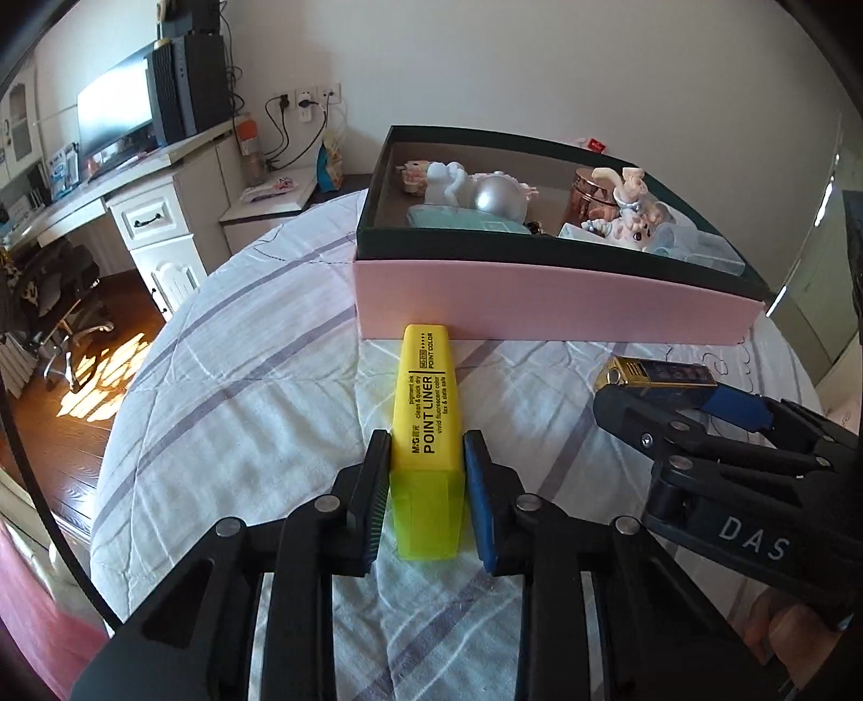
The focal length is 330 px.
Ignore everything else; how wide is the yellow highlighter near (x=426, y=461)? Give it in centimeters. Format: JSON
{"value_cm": 2.4}
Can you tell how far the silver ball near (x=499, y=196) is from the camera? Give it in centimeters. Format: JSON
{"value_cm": 19.4}
